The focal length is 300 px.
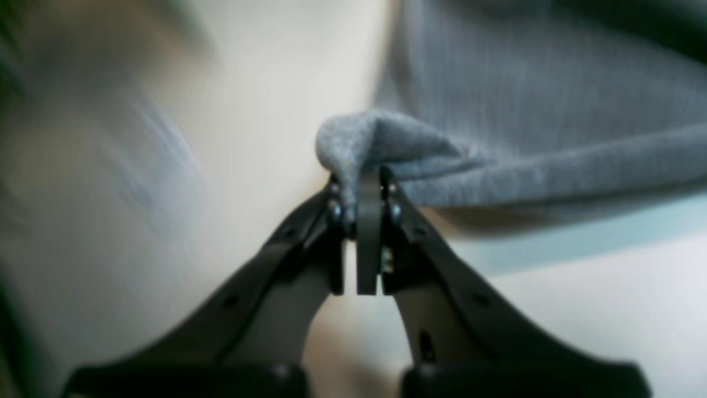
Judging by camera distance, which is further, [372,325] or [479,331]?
[372,325]

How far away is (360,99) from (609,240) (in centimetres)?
18.6

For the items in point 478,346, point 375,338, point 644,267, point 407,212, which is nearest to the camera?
point 478,346

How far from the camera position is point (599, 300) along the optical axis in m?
0.149

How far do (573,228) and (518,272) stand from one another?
37 millimetres

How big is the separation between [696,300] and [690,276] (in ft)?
0.035

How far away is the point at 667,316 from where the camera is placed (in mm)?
136

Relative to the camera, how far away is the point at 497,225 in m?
0.180

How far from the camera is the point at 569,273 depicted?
6.17 inches

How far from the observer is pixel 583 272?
15.4 centimetres

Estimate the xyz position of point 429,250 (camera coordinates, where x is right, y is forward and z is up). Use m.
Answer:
(0.018, 0.077, -0.012)

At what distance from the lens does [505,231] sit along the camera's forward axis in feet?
0.580

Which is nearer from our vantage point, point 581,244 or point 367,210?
point 367,210

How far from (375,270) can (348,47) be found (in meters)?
0.217

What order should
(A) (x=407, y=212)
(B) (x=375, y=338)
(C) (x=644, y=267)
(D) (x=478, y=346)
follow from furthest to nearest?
(B) (x=375, y=338)
(C) (x=644, y=267)
(A) (x=407, y=212)
(D) (x=478, y=346)

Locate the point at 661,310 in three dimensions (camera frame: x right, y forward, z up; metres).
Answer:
(0.141, 0.137, -0.051)

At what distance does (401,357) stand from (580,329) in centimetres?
9.9

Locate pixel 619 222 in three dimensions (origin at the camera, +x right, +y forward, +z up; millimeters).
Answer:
(131, 149, -10)

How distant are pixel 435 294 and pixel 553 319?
0.128 m

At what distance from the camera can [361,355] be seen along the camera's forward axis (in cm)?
20.0

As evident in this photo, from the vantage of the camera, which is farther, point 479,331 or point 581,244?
point 581,244

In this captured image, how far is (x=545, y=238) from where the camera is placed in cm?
16.6

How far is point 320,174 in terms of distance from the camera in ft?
0.809
